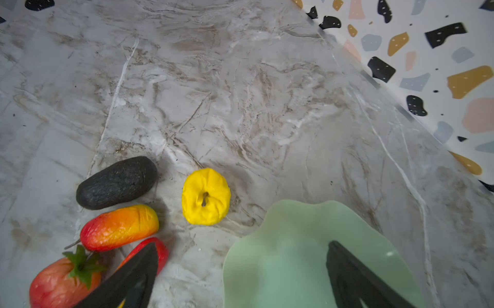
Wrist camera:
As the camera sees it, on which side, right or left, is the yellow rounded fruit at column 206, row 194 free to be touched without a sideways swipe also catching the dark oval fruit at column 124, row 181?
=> right
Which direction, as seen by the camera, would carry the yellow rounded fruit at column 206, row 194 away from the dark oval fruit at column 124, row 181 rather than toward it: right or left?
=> right
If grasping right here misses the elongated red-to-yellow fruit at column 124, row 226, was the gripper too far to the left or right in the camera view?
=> right
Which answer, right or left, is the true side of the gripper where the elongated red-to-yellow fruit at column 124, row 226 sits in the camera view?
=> left
